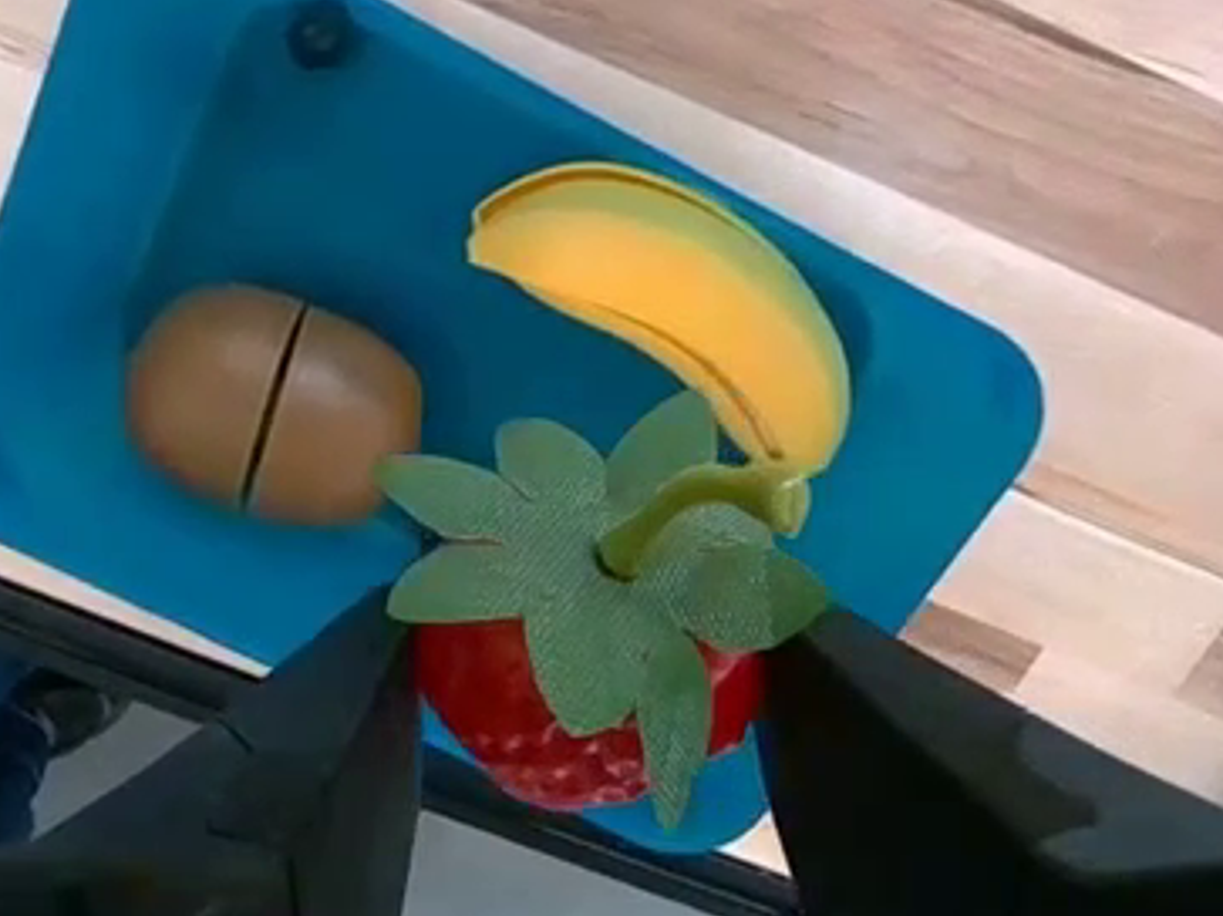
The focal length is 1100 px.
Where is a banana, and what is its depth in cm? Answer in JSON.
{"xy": [598, 234], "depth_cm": 22.2}
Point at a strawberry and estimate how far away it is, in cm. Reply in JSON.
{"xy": [567, 772], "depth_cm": 9.4}
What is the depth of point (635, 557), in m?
0.094
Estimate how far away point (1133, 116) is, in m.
0.240
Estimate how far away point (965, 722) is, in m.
0.074
